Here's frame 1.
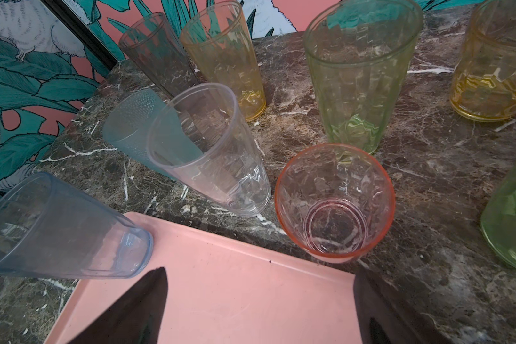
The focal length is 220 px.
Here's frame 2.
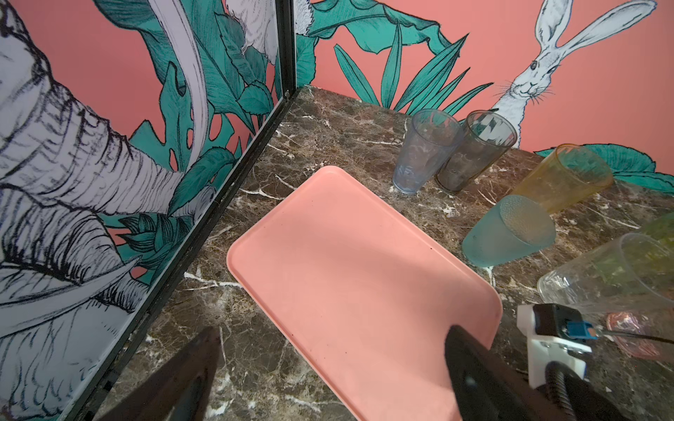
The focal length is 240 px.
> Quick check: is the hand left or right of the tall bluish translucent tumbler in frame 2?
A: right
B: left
B
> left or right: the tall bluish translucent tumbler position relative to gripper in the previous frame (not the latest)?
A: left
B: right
A
